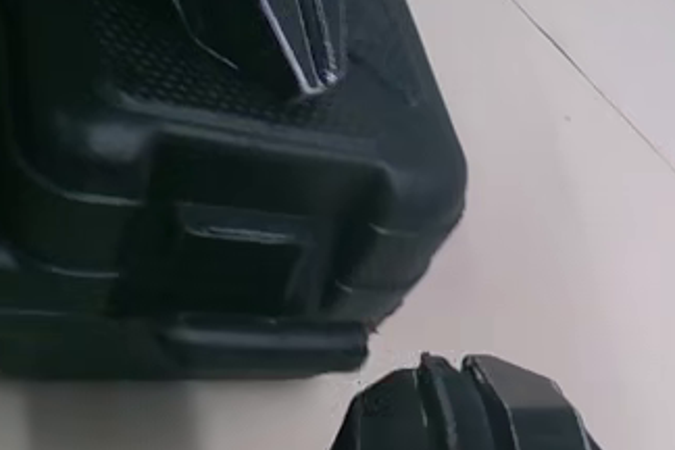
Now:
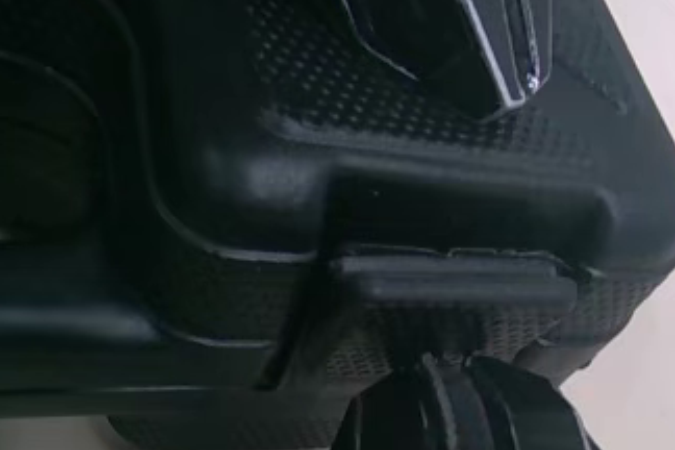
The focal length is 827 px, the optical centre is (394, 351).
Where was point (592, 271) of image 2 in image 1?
[378, 229]
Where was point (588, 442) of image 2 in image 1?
on the gripper
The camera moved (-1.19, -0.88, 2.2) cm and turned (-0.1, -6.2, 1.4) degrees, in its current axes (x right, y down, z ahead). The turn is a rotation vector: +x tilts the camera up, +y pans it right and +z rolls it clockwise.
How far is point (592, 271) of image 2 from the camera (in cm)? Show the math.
Same point in image 1: (378, 229)
Lens distortion: small
Corrected for the turn = (378, 229) rotated by (0.1, 6.2, -1.4) degrees = (465, 226)
Disparity in x = 465 - 592 = -127 px
Pixels from centre = 465 - 394 = 71 px
Depth = (focal length * move right - pixels from centre * move ahead) / disparity = (827 * (-1.19) - 71 * 2.2) / (-127) = (-984.13 - 156.2) / (-127) = -1140.33 / (-127) = 9.0 cm
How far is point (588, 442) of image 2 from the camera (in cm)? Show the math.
Same point in image 1: it moves with the camera, so can't triangulate
Estimated depth: about 7.8 cm
